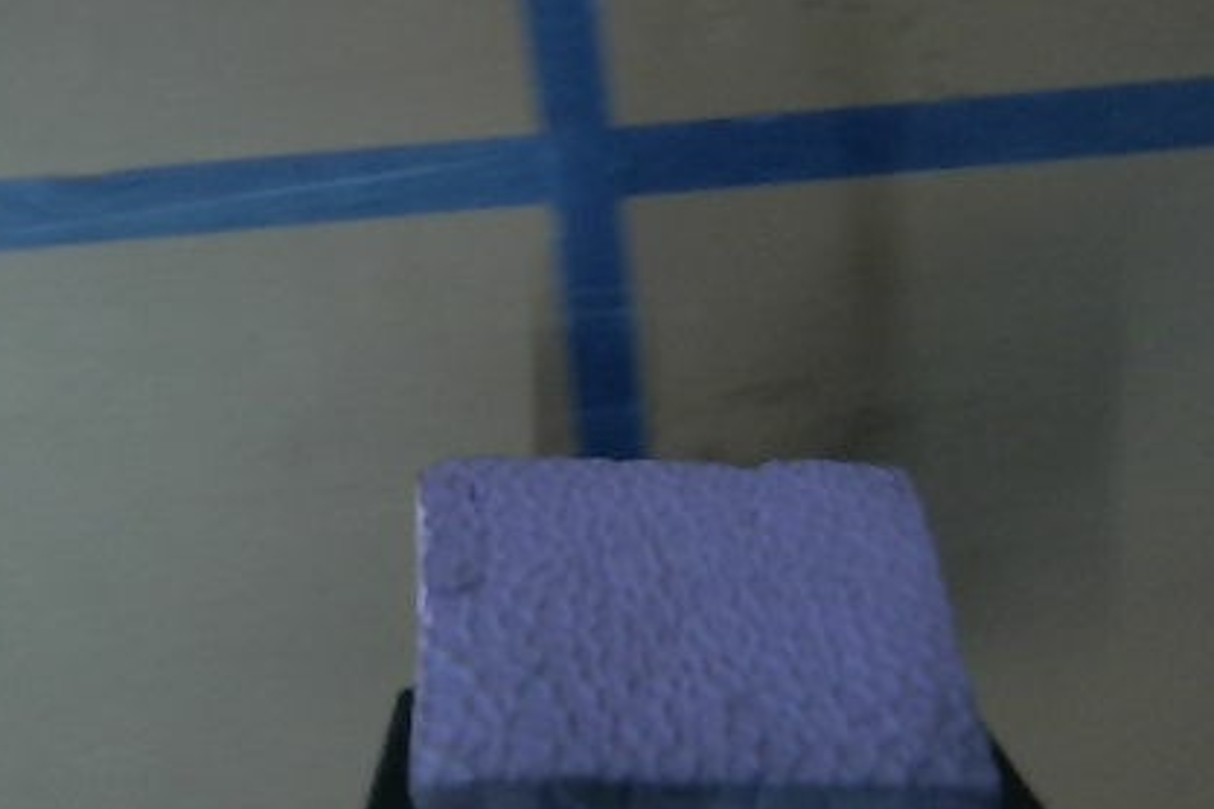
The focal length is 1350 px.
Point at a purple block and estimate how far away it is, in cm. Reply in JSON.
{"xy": [700, 734], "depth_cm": 11.7}
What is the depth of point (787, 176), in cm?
18.8
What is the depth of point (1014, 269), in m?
0.194
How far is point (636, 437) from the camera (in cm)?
19.9
